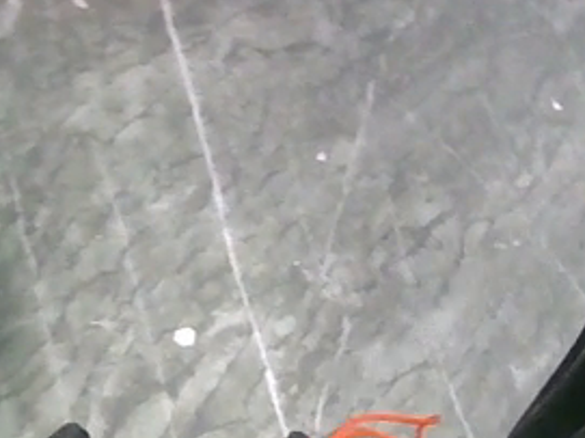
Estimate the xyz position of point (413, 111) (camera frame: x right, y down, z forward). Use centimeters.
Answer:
(5.0, -4.4, 40.8)

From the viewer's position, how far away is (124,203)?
1.085 ft

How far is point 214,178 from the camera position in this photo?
35.2 centimetres

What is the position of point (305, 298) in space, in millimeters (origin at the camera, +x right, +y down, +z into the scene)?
(4, 30, 350)

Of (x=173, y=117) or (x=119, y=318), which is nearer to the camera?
(x=119, y=318)

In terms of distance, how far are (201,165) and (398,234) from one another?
86mm

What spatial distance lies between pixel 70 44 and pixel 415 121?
148mm

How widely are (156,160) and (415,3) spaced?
0.155m

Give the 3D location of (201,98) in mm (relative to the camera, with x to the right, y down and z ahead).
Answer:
(-35, -45, 362)

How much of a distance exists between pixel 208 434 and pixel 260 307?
0.172 feet

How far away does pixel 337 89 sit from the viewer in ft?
1.292

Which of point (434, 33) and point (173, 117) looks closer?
point (173, 117)

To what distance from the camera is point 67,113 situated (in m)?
0.334

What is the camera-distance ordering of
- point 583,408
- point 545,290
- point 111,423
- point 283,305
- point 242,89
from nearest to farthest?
1. point 583,408
2. point 111,423
3. point 283,305
4. point 242,89
5. point 545,290

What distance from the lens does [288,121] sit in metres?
0.376

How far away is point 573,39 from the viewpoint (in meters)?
0.472

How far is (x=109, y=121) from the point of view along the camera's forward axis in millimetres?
340

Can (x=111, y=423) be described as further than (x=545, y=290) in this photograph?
No

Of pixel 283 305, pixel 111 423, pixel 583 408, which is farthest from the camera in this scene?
pixel 283 305

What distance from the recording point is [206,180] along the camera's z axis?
13.77 inches

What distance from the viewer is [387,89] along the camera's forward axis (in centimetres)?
40.6

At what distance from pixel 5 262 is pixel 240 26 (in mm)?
141

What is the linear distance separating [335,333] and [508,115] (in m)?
0.145
